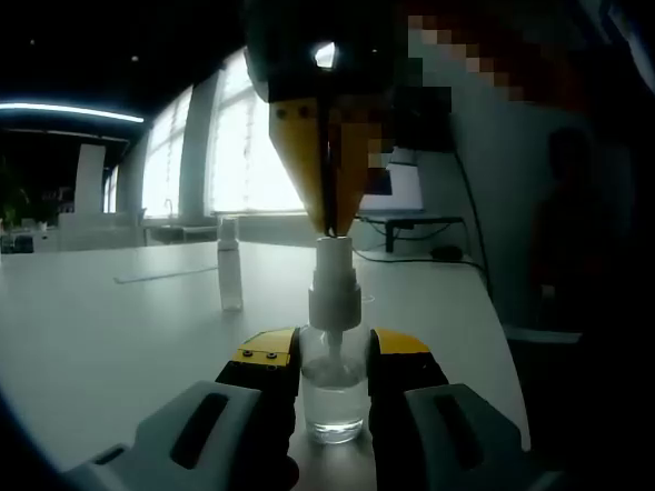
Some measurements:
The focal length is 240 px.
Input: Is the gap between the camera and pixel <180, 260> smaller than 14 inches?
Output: no
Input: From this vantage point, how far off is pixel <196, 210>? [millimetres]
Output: about 2114 millimetres
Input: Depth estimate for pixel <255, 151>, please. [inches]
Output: about 66.3 inches
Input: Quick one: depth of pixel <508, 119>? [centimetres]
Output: about 73.8 centimetres
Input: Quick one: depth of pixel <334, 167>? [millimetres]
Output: about 91 millimetres
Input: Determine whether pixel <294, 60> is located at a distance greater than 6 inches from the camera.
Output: no
